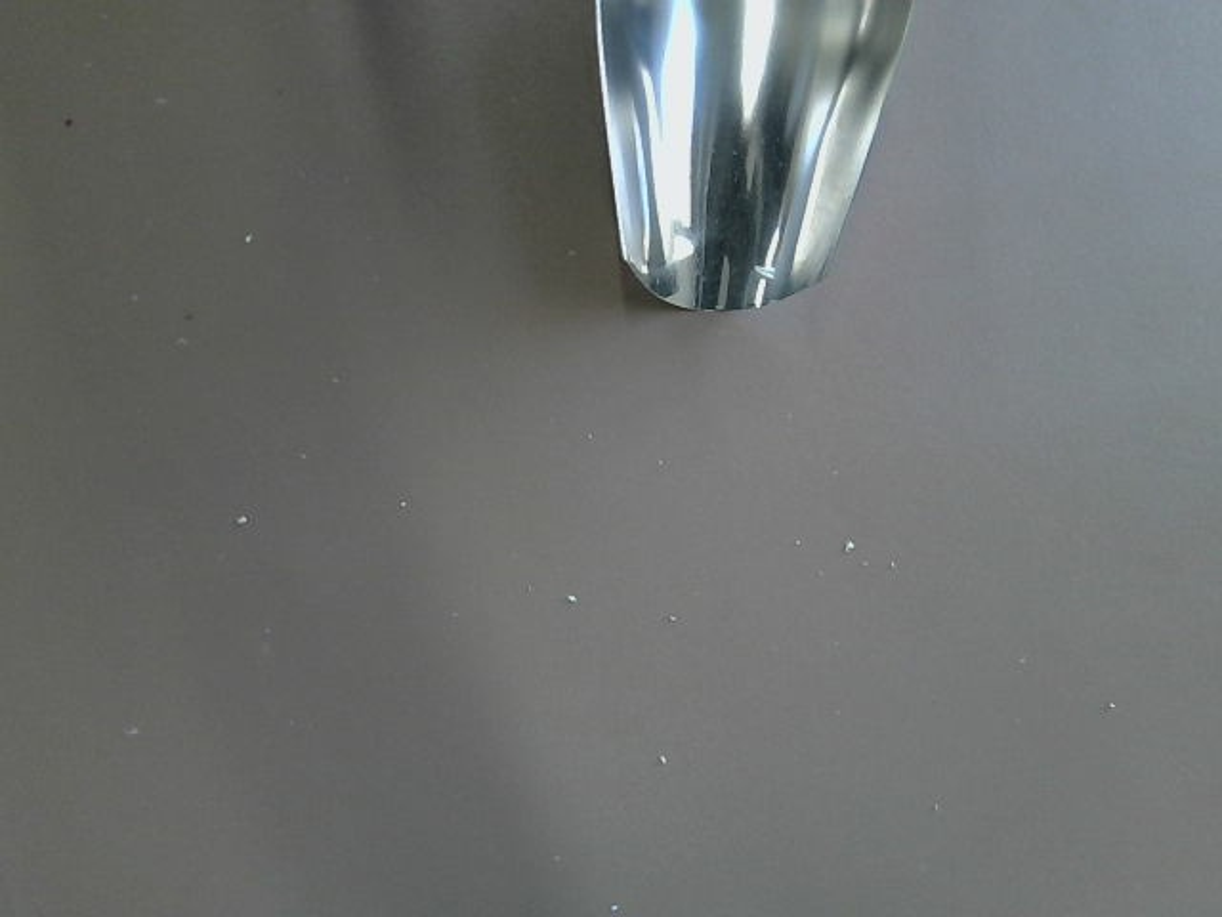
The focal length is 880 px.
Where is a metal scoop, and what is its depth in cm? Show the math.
Location: (728, 75)
Opposite edges: (611, 154), (865, 154)
Span in the image = 865 - 611 = 254 px
True span ≈ 8.9 cm
Distance = focal length × true span / span in the image = 880 × 8.9 / 254 = 30.8 cm
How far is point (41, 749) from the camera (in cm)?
31.0
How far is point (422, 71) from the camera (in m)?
0.30
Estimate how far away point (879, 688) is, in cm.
33.3
